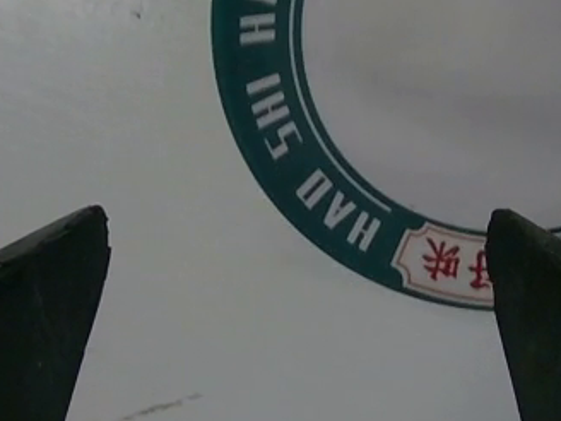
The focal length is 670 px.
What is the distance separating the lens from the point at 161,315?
0.955ft

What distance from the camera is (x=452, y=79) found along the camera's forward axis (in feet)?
0.724

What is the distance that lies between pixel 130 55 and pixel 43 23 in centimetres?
3.1

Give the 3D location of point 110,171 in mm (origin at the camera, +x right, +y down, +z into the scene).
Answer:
(-64, -15, 256)

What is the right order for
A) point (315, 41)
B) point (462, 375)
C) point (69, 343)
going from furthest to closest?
point (462, 375) > point (315, 41) > point (69, 343)

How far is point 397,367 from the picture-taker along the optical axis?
0.961ft

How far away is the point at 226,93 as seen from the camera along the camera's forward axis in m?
0.213

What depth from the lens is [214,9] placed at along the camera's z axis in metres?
0.199

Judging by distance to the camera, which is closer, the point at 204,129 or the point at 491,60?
the point at 491,60

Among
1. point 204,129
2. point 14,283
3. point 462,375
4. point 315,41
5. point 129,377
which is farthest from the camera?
point 129,377

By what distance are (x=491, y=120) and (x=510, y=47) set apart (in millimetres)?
27

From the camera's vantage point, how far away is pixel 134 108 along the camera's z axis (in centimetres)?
24.1

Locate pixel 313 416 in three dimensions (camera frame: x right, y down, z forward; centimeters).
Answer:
(1.5, 9.2, 31.4)

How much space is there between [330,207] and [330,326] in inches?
2.64

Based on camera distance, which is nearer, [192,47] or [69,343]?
[69,343]

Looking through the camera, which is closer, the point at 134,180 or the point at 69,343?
the point at 69,343

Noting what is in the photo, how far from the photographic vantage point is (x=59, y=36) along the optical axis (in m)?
0.228

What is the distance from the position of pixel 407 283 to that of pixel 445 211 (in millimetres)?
30

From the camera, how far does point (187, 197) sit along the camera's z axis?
0.848ft

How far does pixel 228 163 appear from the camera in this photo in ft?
0.815

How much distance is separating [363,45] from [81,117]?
4.14 inches

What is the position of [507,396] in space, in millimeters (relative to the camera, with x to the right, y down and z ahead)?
(98, 80, 295)

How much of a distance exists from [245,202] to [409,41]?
0.087 m
